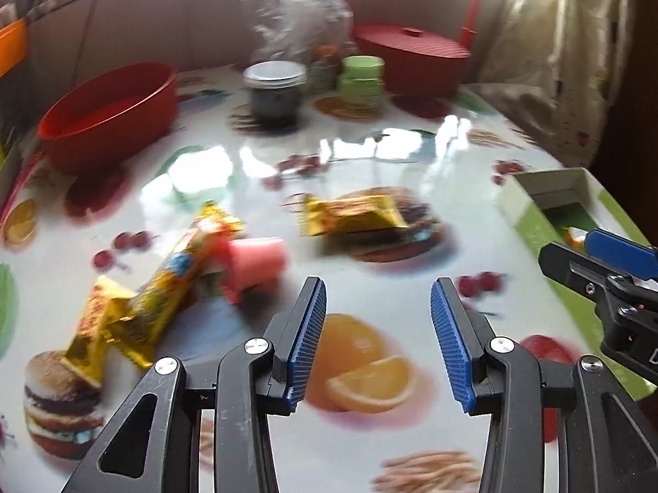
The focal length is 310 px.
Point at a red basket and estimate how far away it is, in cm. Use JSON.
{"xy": [134, 90], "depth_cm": 34.9}
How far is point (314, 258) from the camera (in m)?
0.225
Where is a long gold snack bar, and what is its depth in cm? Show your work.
Location: (371, 211)
Edges: (302, 215), (400, 214)
Apparent size = √((400 − 302)² + (215 − 214)²) = 98 px
Actual size ≈ 8.0 cm
Depth = focal length × actual size / apparent size = 310 × 8.0 / 98 = 25.3 cm
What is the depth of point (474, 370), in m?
0.071
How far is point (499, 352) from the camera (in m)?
0.073
